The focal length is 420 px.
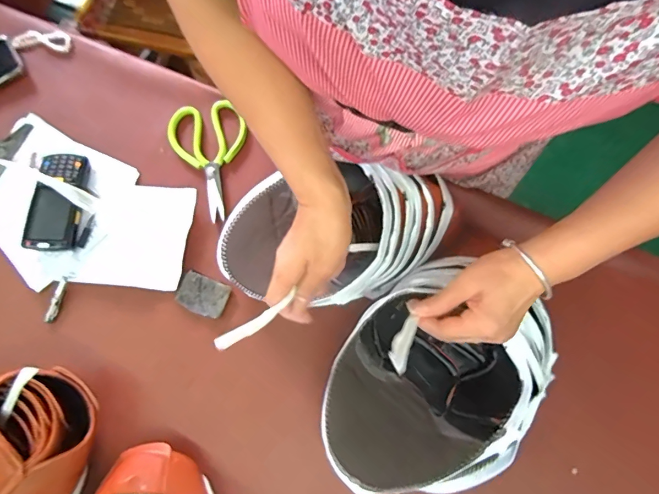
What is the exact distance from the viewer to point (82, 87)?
67.3 cm

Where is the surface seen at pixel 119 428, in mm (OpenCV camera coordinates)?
(-266, 230, 526)

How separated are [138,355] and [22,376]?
13.1 centimetres

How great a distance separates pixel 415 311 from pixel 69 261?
0.48 meters

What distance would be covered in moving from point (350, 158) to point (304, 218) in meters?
0.11

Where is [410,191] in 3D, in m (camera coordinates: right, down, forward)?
(0.095, -0.065, 0.505)

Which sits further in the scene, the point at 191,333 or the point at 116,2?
the point at 116,2

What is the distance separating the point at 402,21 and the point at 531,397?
41.1 centimetres

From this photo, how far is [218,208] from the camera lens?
0.61 m

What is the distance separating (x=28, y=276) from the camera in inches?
22.49

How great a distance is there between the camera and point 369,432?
0.47 metres

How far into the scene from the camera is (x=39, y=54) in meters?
0.68

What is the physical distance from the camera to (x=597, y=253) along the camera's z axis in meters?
0.38

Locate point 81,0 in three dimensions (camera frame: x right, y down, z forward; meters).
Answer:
(-0.951, -0.947, 1.590)

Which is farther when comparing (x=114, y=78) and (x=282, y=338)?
(x=114, y=78)

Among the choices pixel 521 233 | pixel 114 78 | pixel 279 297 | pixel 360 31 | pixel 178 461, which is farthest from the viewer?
pixel 114 78

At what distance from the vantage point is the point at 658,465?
1.798 feet

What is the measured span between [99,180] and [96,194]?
25 millimetres

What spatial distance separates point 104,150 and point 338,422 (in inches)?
20.56

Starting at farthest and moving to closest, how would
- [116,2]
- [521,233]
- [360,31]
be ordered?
[116,2] > [521,233] > [360,31]

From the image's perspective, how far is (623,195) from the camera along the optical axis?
0.38 m

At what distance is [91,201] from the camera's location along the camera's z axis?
595mm

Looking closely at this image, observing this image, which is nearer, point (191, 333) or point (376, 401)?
point (376, 401)
